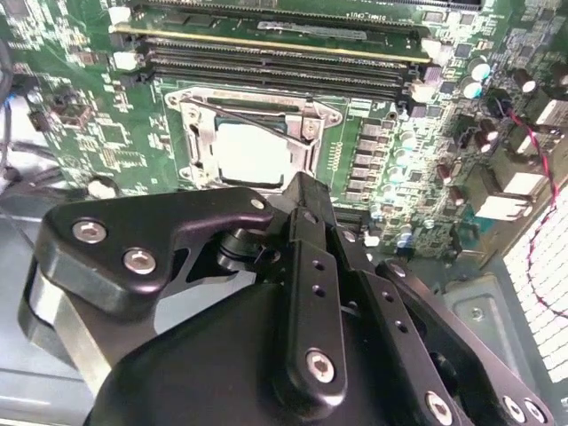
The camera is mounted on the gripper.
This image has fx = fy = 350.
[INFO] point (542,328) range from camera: 182 millimetres
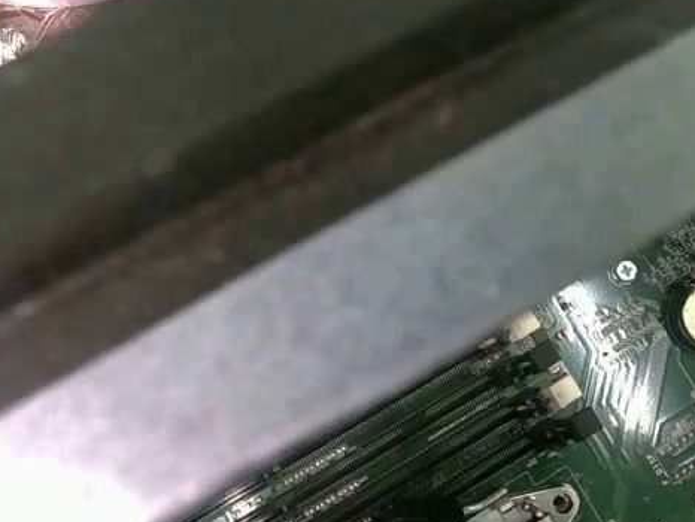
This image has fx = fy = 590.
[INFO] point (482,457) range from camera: 162 millimetres
